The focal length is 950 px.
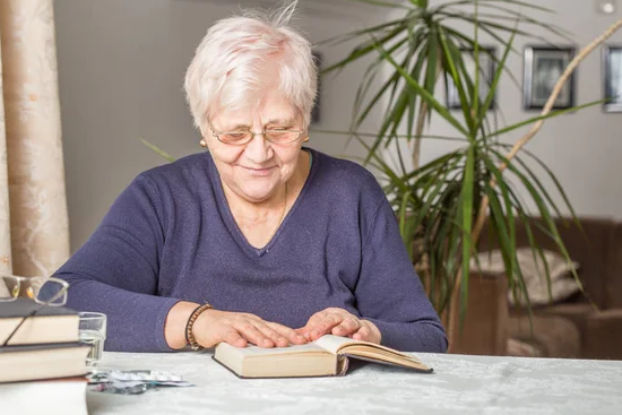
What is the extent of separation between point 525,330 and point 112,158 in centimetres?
255

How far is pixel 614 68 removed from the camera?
6.19m

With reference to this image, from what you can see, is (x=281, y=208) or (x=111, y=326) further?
(x=281, y=208)

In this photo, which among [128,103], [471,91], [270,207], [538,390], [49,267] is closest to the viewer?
[538,390]

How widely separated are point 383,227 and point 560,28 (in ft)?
13.0

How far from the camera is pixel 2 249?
7.37ft

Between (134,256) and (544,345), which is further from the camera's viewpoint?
(544,345)

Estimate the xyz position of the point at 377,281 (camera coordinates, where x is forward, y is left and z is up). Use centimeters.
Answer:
(195, -14, -15)

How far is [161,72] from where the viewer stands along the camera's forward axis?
3.71 meters

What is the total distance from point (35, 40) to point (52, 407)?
4.97ft

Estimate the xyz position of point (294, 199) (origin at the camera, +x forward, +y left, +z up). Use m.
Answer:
(2.04, 0.04, 0.02)

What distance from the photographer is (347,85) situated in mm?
4973

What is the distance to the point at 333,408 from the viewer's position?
47.0 inches

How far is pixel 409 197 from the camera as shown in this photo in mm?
2894

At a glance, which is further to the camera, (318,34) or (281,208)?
(318,34)

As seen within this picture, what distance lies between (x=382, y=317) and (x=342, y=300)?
90 millimetres

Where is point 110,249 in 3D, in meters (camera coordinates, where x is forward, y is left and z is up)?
(1.85, 0.39, -0.08)

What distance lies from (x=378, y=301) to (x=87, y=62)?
68.3 inches

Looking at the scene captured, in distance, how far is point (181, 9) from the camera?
384 cm

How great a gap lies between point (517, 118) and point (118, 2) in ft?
11.2

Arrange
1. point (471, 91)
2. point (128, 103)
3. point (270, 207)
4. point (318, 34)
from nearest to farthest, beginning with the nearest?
point (270, 207) < point (471, 91) < point (128, 103) < point (318, 34)

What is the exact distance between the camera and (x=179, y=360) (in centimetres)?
151

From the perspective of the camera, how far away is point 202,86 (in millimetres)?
1832
